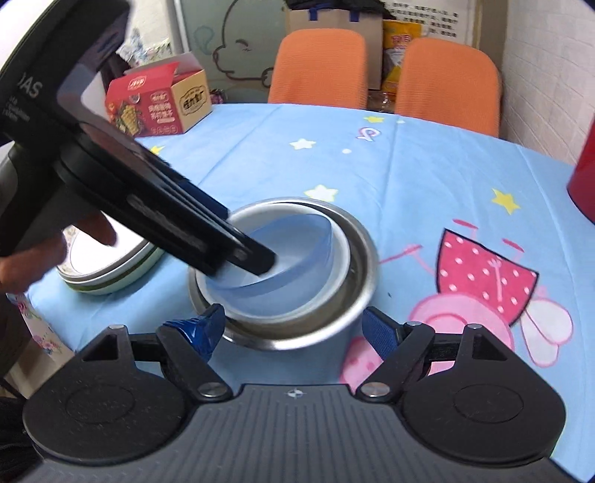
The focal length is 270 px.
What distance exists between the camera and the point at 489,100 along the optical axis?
2.223ft

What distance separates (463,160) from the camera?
14.44 inches

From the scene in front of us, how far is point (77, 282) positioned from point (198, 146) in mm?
320

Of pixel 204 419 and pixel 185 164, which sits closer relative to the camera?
pixel 204 419

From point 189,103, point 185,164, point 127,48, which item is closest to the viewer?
point 185,164

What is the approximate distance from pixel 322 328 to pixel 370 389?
10.5 centimetres

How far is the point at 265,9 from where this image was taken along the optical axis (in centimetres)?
112.5

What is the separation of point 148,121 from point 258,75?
1.225m

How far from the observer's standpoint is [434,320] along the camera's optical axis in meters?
0.204

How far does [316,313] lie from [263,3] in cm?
165.7

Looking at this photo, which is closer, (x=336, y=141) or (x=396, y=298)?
(x=396, y=298)

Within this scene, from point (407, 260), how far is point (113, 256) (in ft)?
1.032

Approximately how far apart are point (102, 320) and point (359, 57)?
0.957 m

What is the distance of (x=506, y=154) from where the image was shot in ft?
1.251

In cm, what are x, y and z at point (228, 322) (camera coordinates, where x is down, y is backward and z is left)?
(5.2, -17.2, 4.4)

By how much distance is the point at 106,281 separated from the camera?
225 mm

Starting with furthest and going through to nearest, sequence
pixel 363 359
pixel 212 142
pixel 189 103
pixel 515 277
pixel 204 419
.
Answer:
pixel 189 103
pixel 212 142
pixel 515 277
pixel 363 359
pixel 204 419

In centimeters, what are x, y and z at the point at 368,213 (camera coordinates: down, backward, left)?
(-3.2, -29.7, -7.9)

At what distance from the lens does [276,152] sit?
0.406 metres

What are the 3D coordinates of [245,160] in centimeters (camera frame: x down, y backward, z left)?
(-12.1, -39.7, 7.5)

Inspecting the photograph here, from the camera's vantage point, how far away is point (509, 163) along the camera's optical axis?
36.0cm

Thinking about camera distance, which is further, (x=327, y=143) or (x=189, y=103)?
(x=189, y=103)

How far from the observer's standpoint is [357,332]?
0.205m
